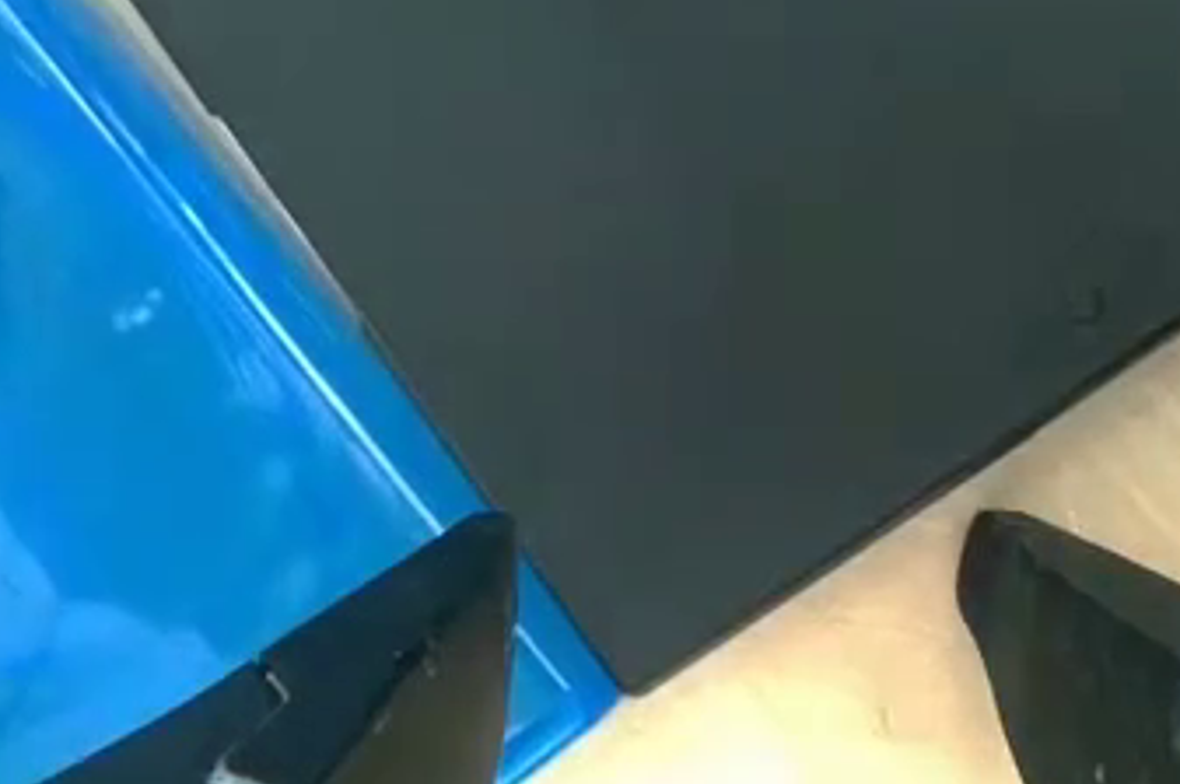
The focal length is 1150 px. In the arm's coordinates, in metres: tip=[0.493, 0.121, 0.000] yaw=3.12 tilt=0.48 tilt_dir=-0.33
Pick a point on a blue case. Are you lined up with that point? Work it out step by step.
Blue case: at (8, 439)
Spot straight below the gripper: (785, 576)
Error right in the picture ≈ -0.112 m
Error up in the picture ≈ 0.001 m
Picture right, in the arm's axes = (cos(yaw), sin(yaw)) = (cos(3.12), sin(3.12)) = (-1.000, 0.022)
Picture up, in the arm's axes = (-sin(yaw), cos(yaw)) = (-0.022, -1.000)
Move = error right * picture right + error up * picture up = -0.112 * (-1.000, 0.022) + 0.001 * (-0.022, -1.000) = (0.112, -0.003) m
Target = tip + move = (0.493, 0.121) + (0.112, -0.003) = (0.605, 0.118) m
Distance to move = sqrt(0.112^2 + (-0.003)^2) = 0.112 m
Lined up (within 0.02 m)? 0.112 >= 0.02, so no
